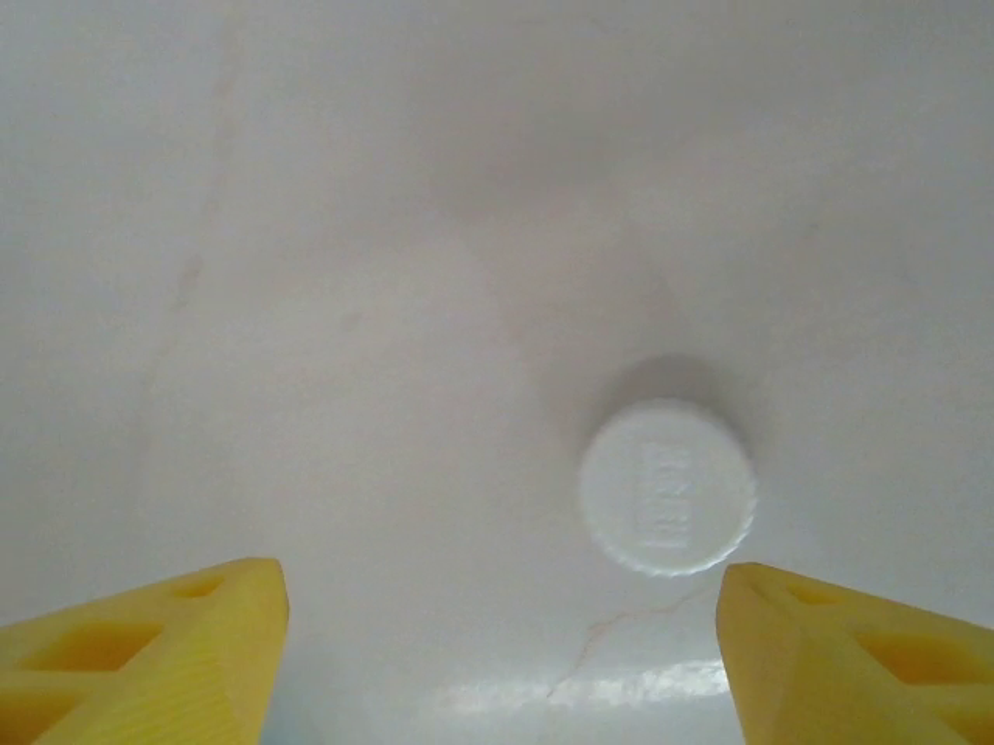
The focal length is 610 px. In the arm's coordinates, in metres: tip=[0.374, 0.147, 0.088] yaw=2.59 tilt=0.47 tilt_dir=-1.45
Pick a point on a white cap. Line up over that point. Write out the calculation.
White cap: pixel (668, 481)
Spot straight below the gripper: (576, 485)
Offset right in the picture ≈ 0.022 m
Offset up in the picture ≈ 0.002 m
Picture right, in the arm's axes = (cos(yaw), sin(yaw)) = (cos(2.59), sin(2.59)) = (-0.852, 0.524)
Picture up, in the arm's axes = (-sin(yaw), cos(yaw)) = (-0.524, -0.852)
Move = offset right · picture right + offset up · picture up = 0.022 · (-0.852, 0.524) + 0.002 · (-0.524, -0.852) = (-0.020, 0.010) m
New position = tip + move = (0.374, 0.147) + (-0.020, 0.010) = (0.354, 0.157) m
Length of the move = √((-0.020)² + 0.010²) = 0.022 m
Lined up to begin with (within 0.02 m)? 0.022 ≥ 0.02, so no
